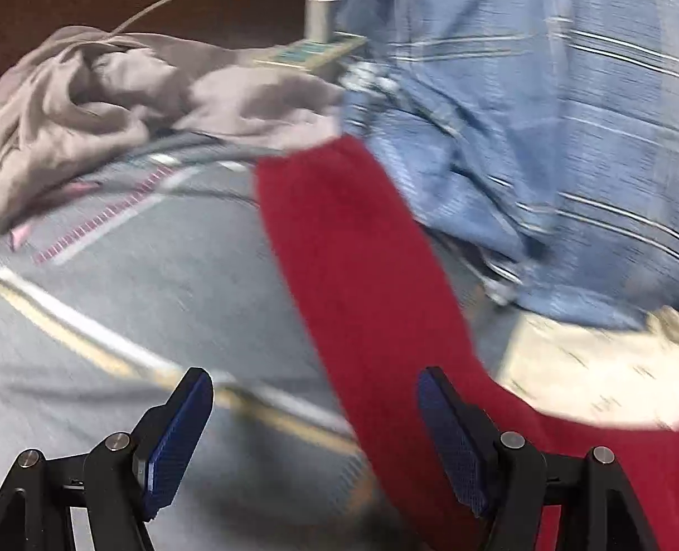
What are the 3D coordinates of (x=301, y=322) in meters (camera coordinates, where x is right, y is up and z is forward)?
(-0.019, -0.024, 0.172)

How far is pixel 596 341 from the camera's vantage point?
0.747ft

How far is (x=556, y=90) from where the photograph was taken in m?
0.235

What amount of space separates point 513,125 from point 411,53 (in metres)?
0.123

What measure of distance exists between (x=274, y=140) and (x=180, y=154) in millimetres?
64

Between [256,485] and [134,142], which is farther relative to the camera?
[134,142]

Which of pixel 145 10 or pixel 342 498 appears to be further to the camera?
pixel 145 10

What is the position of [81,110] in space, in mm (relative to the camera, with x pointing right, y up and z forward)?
(-196, 131, 189)

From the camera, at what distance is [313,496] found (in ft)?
0.468

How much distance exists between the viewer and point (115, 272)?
0.151 metres

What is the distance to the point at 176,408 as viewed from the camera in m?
0.082

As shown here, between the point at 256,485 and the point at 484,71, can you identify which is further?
the point at 484,71

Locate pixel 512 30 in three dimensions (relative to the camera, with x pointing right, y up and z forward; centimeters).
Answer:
(16.0, 22.0, 22.5)

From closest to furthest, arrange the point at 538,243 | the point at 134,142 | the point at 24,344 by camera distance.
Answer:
1. the point at 24,344
2. the point at 134,142
3. the point at 538,243

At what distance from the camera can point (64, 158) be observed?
0.569 ft

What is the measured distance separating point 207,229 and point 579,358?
284 mm

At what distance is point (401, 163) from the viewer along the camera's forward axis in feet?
0.775

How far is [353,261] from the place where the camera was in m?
0.189

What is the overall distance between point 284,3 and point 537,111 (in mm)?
277

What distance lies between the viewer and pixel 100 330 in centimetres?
13.5

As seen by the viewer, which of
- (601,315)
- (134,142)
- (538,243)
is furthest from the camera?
(538,243)

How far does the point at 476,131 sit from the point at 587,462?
10.57 inches

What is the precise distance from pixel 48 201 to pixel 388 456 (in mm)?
258
